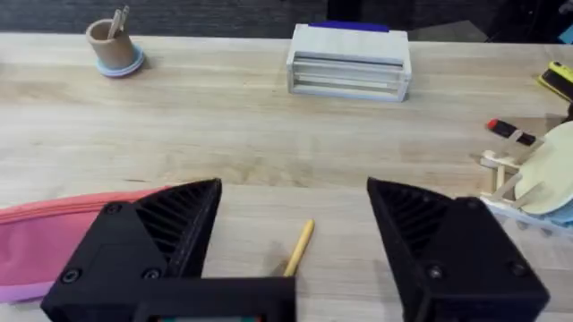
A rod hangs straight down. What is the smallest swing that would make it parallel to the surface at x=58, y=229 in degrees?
68
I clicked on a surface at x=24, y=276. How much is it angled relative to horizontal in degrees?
46
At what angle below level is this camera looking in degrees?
57
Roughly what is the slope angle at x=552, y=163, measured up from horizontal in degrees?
69
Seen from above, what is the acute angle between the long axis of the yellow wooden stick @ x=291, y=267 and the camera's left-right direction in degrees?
65
